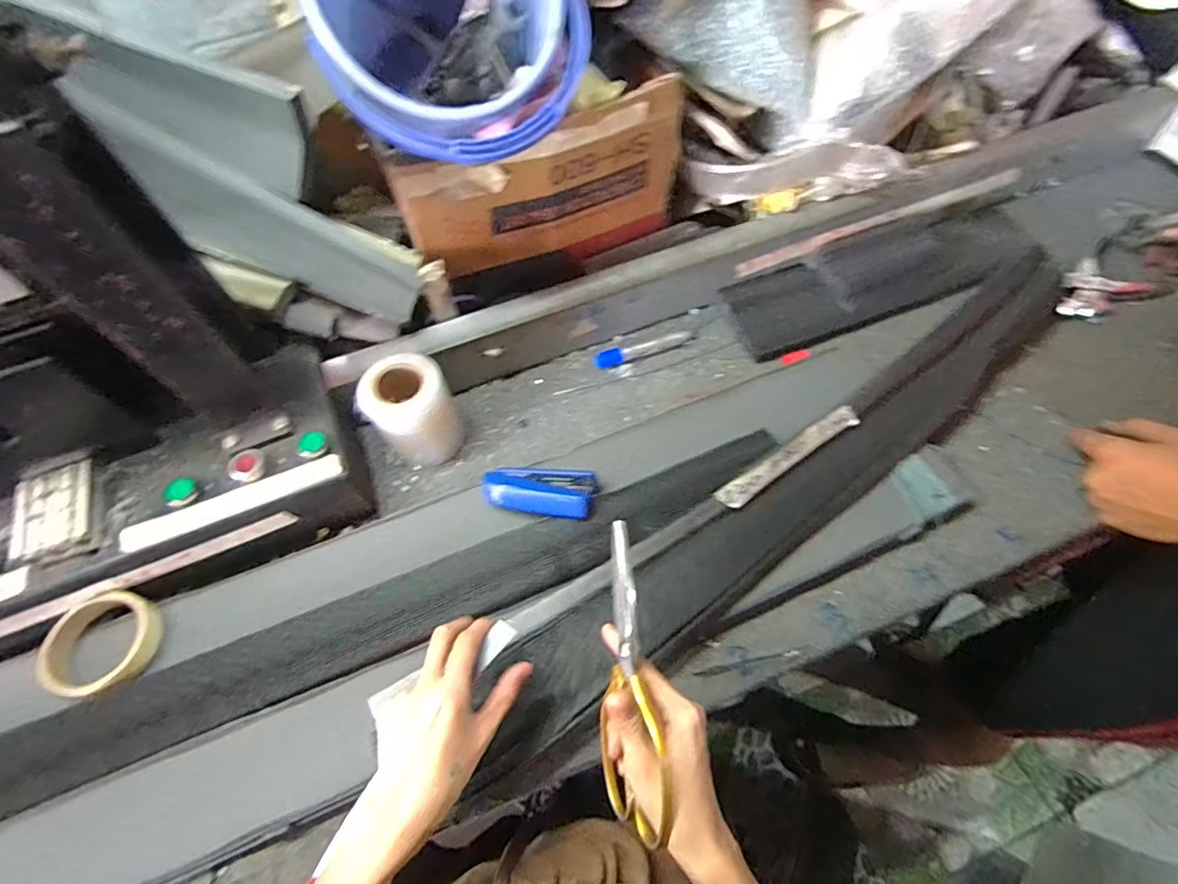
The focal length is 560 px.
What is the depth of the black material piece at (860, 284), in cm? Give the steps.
Endpoints: (737, 332), (1020, 229)
Actual size ~ 37.3 cm
Size in the image = sqrt((1020 - 737)**2 + (332 - 229)**2) = 301 px
Depth = focal length * actual size / size in the image = 560 * 37.3 / 301 = 69.4 cm
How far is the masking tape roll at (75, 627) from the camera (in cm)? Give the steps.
Endpoints: (35, 677), (162, 615)
Actual size ~ 12.8 cm
Size in the image = sqrt((162 - 35)**2 + (677 - 615)**2) = 141 px
Depth = focal length * actual size / size in the image = 560 * 12.8 / 141 = 50.8 cm
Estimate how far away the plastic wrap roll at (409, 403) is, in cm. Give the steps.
Endpoints: (374, 362), (457, 454)
Actual size ~ 13.0 cm
Size in the image = sqrt((457 - 374)**2 + (454 - 362)**2) = 124 px
Depth = focal length * actual size / size in the image = 560 * 13.0 / 124 = 58.7 cm
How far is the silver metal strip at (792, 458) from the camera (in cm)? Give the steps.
Endpoints: (721, 504), (854, 411)
Actual size ~ 15.4 cm
Size in the image = sqrt((854 - 721)**2 + (504 - 411)**2) = 162 px
Depth = focal length * actual size / size in the image = 560 * 15.4 / 162 = 53.2 cm
